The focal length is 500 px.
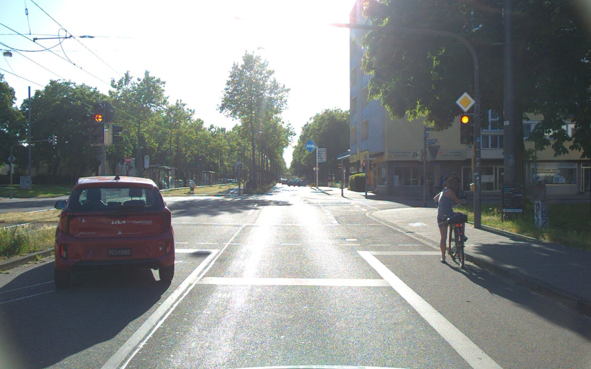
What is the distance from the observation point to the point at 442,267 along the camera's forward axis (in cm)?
882

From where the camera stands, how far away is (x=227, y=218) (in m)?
18.6

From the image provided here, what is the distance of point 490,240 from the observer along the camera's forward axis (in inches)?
470

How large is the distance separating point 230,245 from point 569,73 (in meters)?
11.3

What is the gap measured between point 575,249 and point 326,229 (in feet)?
23.8

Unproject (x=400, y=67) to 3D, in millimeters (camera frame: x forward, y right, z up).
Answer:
(16879, 3388, 3685)

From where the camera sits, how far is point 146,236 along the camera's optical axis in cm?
688

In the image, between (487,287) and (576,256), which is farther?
(576,256)

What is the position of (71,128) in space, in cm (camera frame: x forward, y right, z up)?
(7214, -3325, 726)

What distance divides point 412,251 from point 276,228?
18.6 feet

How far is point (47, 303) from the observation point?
6031 mm

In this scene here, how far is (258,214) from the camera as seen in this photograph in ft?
69.9

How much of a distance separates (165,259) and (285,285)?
1722 millimetres

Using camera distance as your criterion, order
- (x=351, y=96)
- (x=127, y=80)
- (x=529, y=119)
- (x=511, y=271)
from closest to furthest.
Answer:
(x=511, y=271), (x=529, y=119), (x=127, y=80), (x=351, y=96)

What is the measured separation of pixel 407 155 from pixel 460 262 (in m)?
36.7

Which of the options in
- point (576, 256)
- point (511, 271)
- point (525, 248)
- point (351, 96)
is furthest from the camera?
point (351, 96)

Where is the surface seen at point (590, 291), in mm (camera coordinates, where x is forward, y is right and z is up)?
(6502, 3796, -1375)

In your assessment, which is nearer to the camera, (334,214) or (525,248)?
(525,248)

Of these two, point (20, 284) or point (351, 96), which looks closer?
point (20, 284)

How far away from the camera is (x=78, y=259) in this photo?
6480 mm

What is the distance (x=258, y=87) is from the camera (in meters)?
53.2

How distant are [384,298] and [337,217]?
1345 cm

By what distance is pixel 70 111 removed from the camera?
68389 millimetres
